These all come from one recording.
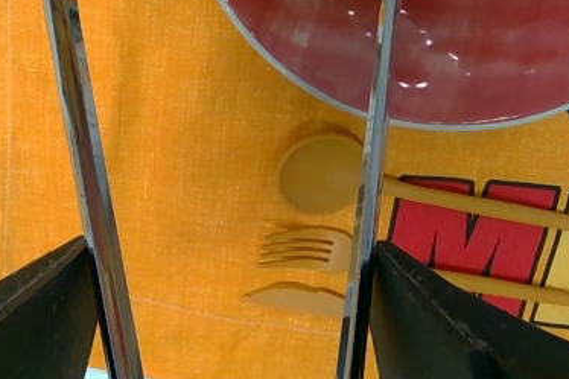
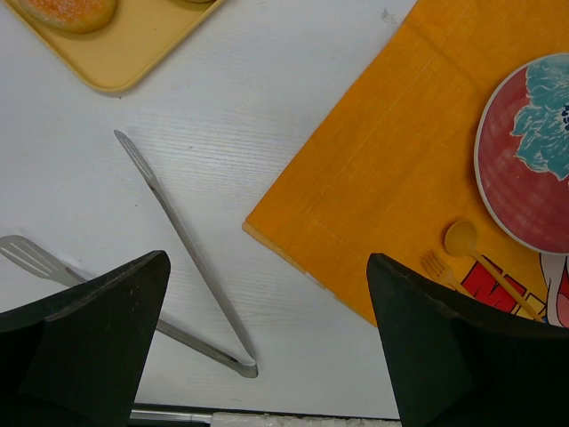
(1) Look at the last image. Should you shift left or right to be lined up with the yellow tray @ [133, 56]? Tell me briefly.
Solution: Left, no doubt.
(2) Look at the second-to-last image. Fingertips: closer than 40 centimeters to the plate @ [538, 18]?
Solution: yes
